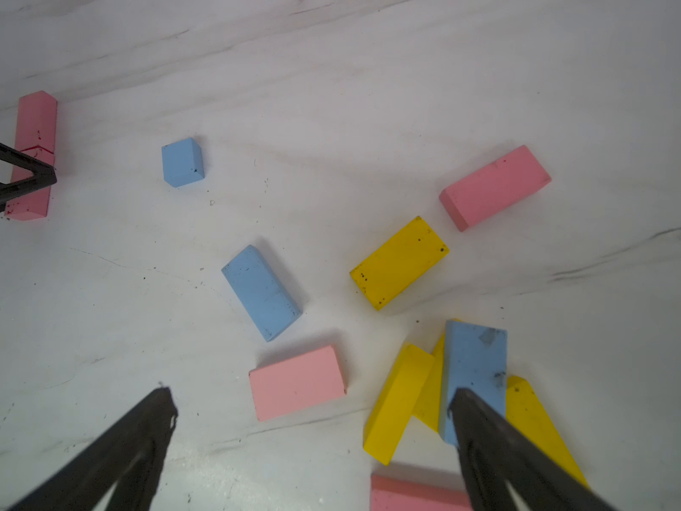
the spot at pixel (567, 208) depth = 21.3 cm.
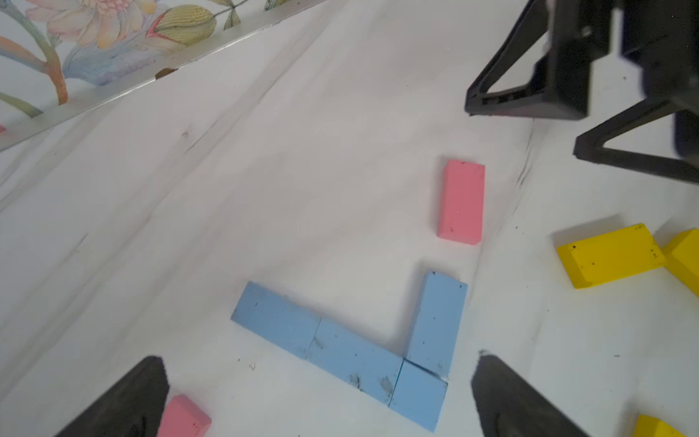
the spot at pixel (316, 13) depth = 34.0 cm.
